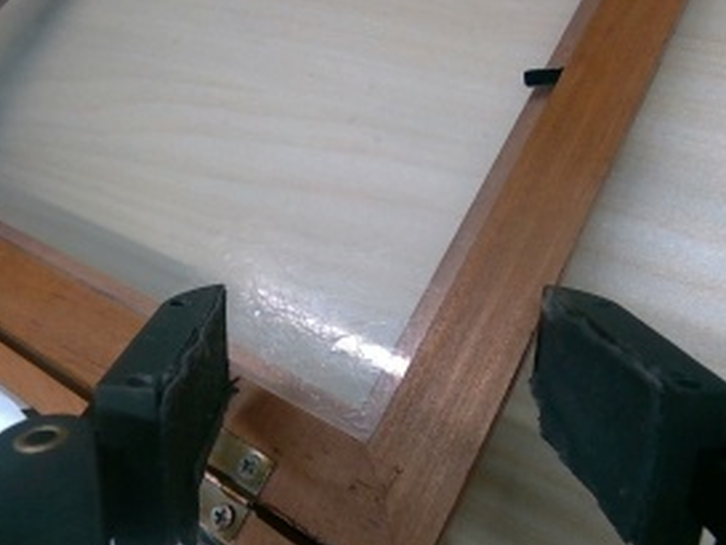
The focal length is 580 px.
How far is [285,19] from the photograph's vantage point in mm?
206

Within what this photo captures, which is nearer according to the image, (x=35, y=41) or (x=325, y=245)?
(x=325, y=245)

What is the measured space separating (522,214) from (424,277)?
0.152 feet

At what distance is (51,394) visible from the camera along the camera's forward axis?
9.8 centimetres

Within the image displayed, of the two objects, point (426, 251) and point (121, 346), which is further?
point (426, 251)

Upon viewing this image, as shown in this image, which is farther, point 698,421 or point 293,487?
point 293,487

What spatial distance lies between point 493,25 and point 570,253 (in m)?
0.101

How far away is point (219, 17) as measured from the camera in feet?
0.710

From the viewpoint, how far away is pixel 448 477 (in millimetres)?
95

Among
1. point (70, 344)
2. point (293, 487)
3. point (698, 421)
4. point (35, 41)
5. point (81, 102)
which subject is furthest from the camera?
point (35, 41)

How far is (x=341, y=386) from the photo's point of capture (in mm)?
154

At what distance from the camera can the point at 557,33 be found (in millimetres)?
172

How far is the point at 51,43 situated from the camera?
0.243 m

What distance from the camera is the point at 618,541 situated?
0.413 feet

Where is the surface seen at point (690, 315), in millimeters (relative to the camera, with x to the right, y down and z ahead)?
(75, 10, 137)

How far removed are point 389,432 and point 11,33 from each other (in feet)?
0.868

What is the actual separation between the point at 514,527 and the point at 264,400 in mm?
72

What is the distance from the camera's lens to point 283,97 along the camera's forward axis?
0.636ft

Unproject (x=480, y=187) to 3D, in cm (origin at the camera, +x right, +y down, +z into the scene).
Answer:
(3.2, -2.3, 16.2)

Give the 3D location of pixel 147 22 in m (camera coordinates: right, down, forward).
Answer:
(-0.086, -0.100, 0.228)

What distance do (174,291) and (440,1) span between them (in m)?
0.126

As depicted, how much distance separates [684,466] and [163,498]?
0.061 metres

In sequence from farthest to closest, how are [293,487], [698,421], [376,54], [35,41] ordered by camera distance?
1. [35,41]
2. [376,54]
3. [293,487]
4. [698,421]
